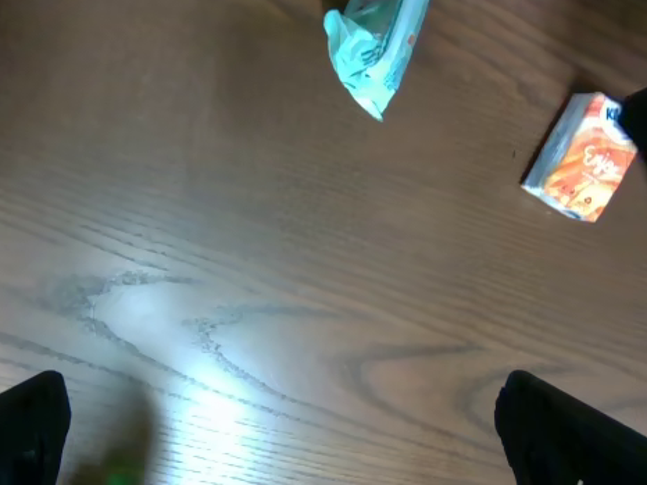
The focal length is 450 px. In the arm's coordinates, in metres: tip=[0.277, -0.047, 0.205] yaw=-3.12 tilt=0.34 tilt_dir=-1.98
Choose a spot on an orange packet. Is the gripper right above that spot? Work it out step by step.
Orange packet: pixel (587, 153)
Going straight down, the gripper lands at: (234, 239)
Gap right in the image ≈ 0.235 m
Gap up in the image ≈ 0.060 m
Image right, in the arm's axes = (cos(yaw), sin(yaw)) = (cos(-3.12), sin(-3.12)) = (-1.000, -0.022)
Image up, in the arm's axes = (-sin(yaw), cos(yaw)) = (0.022, -1.000)
Move = gap right · image right + gap up · image up = 0.235 · (-1.000, -0.022) + 0.060 · (0.022, -1.000) = (-0.234, -0.065) m
Target = tip + move = (0.277, -0.047) + (-0.234, -0.065) = (0.043, -0.112) m
Length of the move = √((-0.234)² + (-0.065)²) = 0.243 m
Lined up (within 0.02 m)? 0.243 ≥ 0.02, so no
